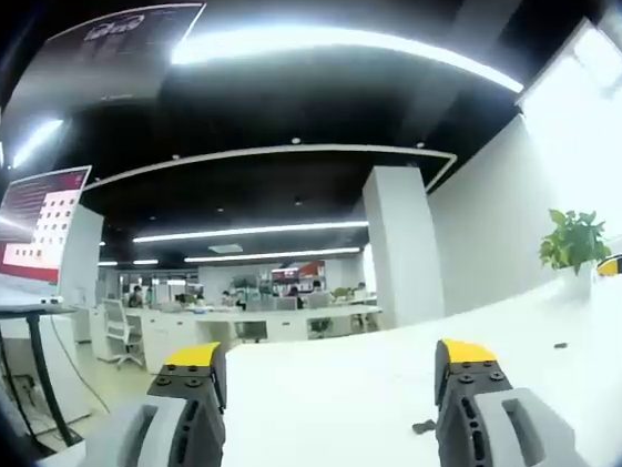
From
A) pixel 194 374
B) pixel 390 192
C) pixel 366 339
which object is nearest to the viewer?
pixel 194 374

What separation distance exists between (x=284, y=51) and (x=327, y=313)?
8.386 ft

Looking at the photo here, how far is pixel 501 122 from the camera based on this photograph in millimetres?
1607

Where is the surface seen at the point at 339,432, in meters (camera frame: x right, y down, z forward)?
(0.034, 0.264, 0.229)

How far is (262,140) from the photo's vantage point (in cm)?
238.7

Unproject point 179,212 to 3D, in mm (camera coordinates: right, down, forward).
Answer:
(-2357, -379, 3714)

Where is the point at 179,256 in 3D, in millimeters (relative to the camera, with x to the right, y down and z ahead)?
(-2941, 503, 4630)

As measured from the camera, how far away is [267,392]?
388mm

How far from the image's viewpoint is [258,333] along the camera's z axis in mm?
2821

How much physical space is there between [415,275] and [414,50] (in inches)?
97.64

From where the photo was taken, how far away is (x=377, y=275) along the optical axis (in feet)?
10.523

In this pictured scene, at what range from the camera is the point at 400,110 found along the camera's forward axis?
1.967 m

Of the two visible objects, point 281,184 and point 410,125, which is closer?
point 410,125

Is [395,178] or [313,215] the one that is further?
[313,215]

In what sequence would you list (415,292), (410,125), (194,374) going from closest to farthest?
(194,374) < (410,125) < (415,292)

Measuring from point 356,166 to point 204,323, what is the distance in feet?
8.935

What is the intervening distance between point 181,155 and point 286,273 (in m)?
2.980

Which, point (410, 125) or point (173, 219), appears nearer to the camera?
point (410, 125)

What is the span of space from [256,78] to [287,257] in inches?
139.86

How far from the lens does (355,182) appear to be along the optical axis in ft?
11.002

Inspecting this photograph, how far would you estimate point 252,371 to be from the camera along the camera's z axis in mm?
528

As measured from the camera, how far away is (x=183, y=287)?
4455 millimetres

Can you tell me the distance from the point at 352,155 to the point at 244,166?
137.1 centimetres
